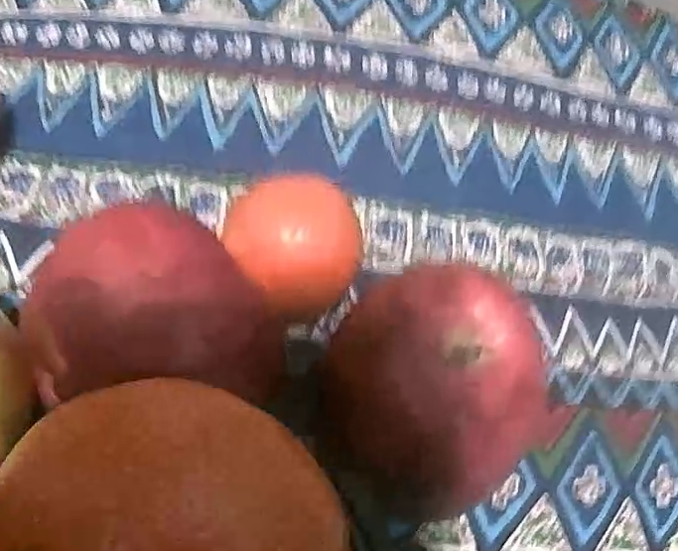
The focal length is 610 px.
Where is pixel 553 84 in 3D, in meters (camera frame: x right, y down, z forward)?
(0.105, -0.088, 0.267)

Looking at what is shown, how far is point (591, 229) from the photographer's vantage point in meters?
0.24

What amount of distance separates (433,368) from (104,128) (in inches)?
6.17

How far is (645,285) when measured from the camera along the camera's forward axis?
237mm

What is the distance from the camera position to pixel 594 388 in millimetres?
216

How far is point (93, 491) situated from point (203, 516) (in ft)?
0.05

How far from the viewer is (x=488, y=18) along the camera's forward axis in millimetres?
266

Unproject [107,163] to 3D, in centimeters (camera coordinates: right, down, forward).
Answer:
(-8.6, -4.4, 21.8)

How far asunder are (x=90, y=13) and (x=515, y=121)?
191mm

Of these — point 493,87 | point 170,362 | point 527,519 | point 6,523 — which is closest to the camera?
point 6,523

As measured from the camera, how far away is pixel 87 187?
212 millimetres

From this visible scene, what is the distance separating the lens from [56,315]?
0.13 meters

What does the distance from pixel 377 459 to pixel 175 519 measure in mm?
90

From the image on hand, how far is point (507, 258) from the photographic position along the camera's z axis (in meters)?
0.23

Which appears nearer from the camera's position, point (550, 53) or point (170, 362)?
point (170, 362)

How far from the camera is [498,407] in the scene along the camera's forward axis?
150 millimetres

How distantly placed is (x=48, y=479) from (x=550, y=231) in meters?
0.21

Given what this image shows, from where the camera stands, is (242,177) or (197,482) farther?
(242,177)

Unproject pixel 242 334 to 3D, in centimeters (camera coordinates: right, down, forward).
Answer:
(-2.3, 1.4, 14.3)

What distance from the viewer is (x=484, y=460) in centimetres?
14.9

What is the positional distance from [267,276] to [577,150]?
16.5 centimetres

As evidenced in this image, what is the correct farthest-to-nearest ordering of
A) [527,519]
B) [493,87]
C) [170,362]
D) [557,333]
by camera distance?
[493,87], [557,333], [527,519], [170,362]

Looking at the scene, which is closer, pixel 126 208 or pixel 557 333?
pixel 126 208
